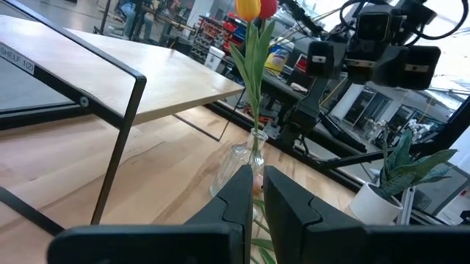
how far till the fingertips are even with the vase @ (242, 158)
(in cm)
25.7 centimetres ahead.
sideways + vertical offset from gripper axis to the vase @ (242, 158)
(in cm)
Shift 0.2 centimetres left and 11.6 centimetres down.
